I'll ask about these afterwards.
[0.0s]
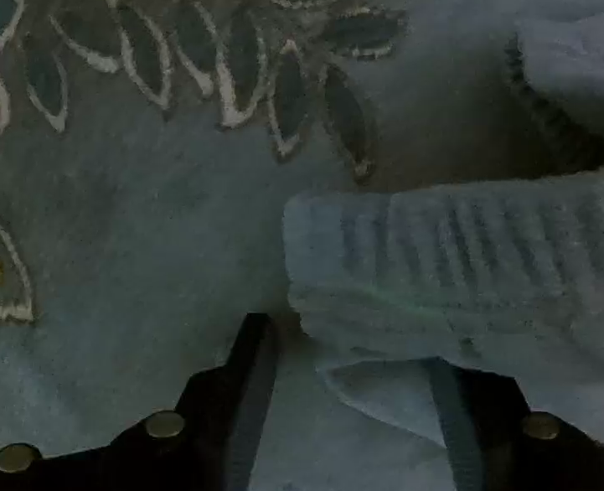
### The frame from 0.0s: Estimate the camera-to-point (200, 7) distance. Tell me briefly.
I'd say 11.1 cm.

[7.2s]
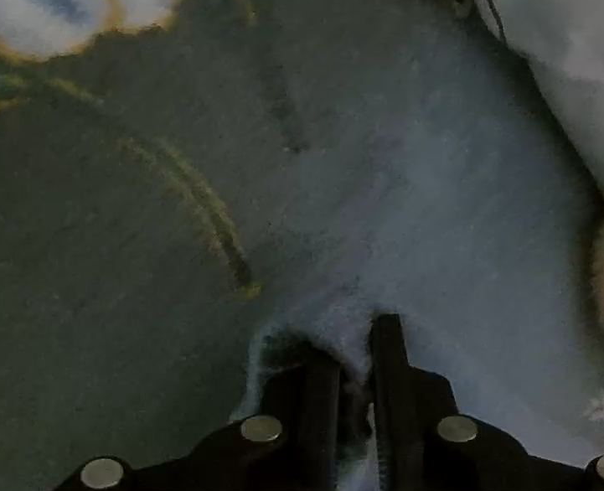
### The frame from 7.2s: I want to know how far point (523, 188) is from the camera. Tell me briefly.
Around 21.4 cm.

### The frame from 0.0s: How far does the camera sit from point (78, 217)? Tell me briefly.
It's roughly 11.0 cm from the lens.

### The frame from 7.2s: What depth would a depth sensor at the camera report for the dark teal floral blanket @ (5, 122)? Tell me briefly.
Looks like 12.6 cm.

